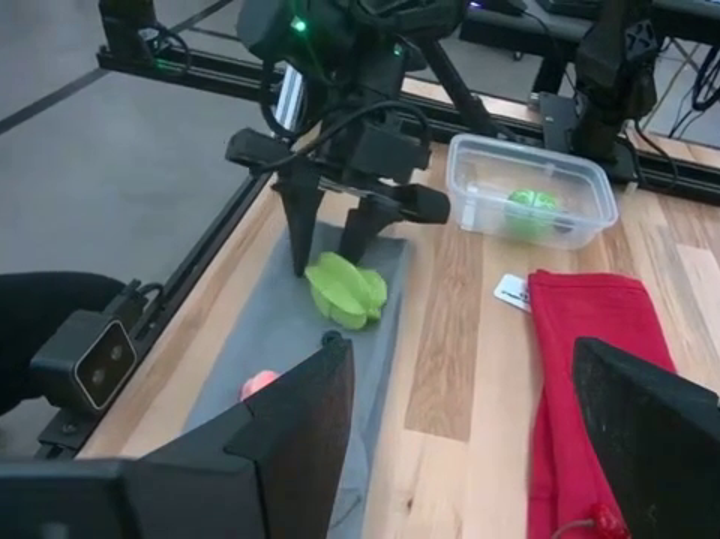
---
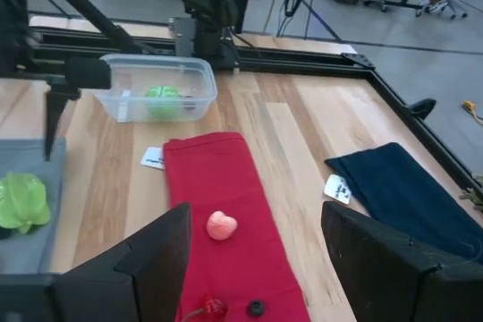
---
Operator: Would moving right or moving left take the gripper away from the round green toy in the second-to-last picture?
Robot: left
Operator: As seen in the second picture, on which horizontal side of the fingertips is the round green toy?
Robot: left
